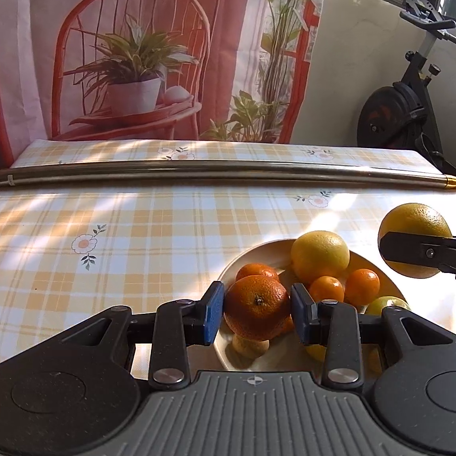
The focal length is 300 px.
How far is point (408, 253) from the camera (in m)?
0.169
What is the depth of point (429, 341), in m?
0.074
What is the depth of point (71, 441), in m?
0.033
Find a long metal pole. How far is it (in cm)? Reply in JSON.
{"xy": [62, 174], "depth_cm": 36.0}
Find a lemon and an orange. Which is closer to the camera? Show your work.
Lemon: pixel (319, 253), depth: about 27.3 cm
Orange: pixel (257, 301), depth: about 13.6 cm
Comparison: 13.6 < 27.3
Closer to the camera: orange
